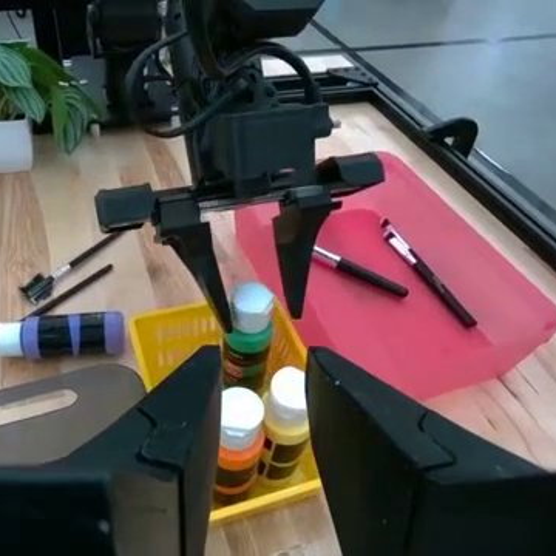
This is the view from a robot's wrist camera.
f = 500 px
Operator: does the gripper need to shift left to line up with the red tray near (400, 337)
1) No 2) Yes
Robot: 1)
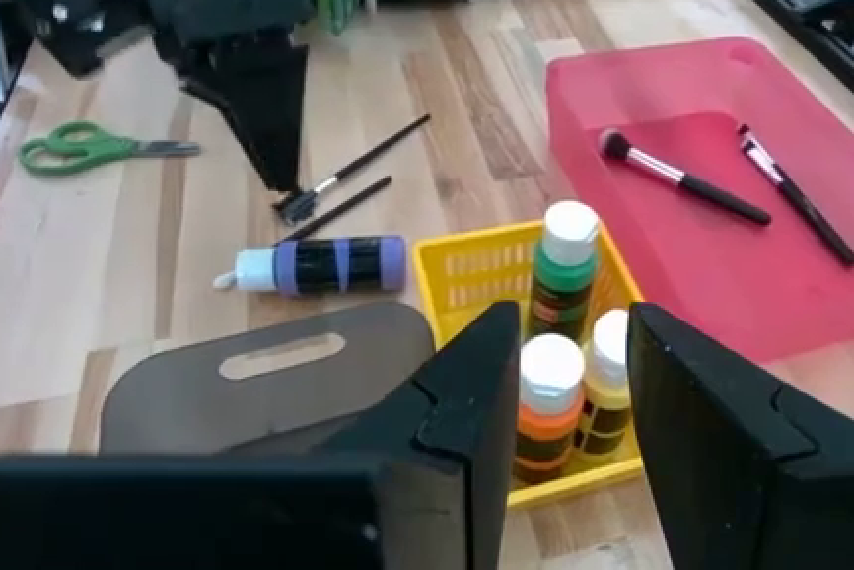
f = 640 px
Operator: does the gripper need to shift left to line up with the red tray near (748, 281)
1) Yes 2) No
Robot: 2)
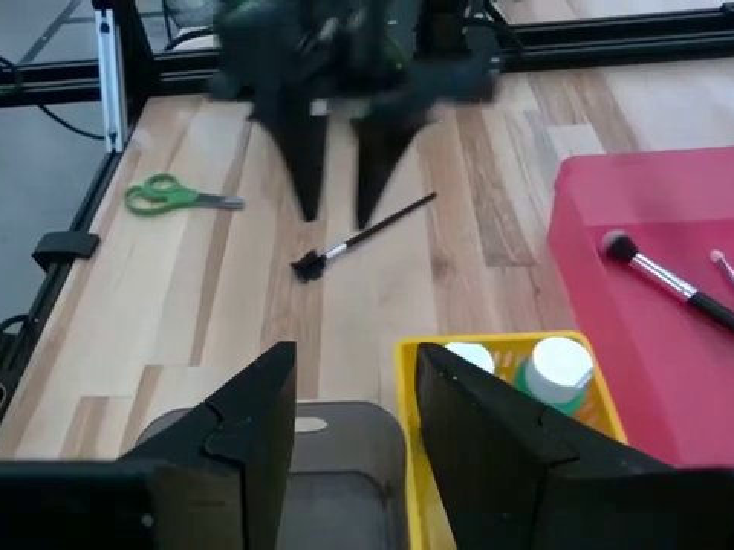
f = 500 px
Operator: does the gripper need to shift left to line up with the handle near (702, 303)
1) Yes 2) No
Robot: 2)
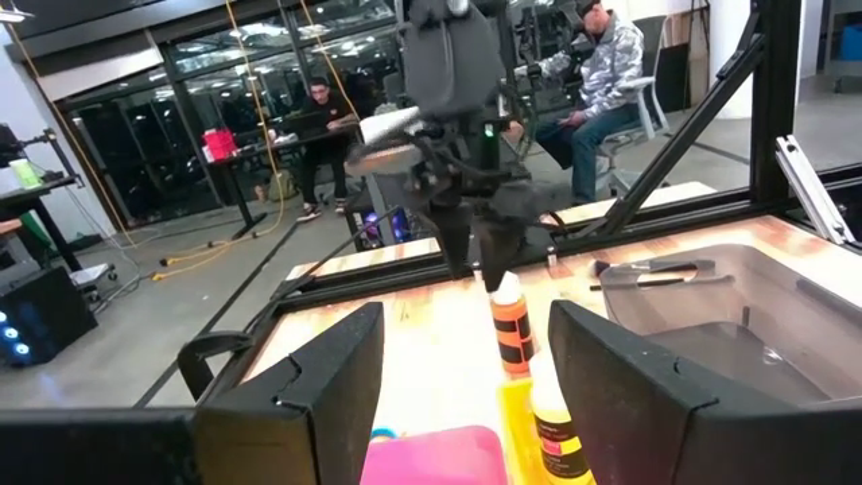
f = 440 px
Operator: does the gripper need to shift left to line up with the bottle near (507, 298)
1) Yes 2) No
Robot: 2)
